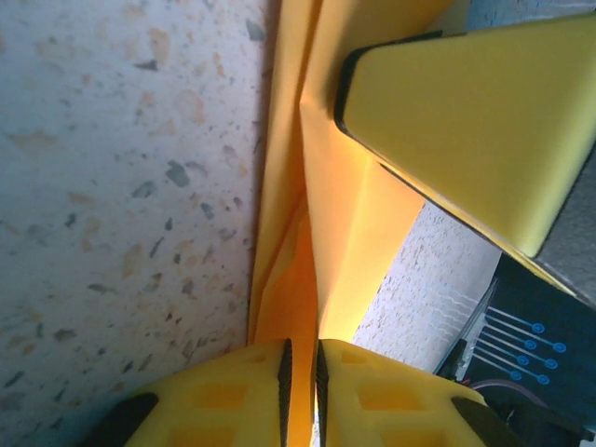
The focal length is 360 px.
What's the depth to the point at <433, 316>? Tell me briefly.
Roughly 27.4 centimeters.
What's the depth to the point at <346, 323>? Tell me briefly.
Roughly 13.2 centimeters.
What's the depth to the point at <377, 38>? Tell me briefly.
Roughly 7.6 centimeters.
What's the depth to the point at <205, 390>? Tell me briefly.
Roughly 6.6 centimeters.
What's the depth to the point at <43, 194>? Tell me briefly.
Roughly 4.3 centimeters.
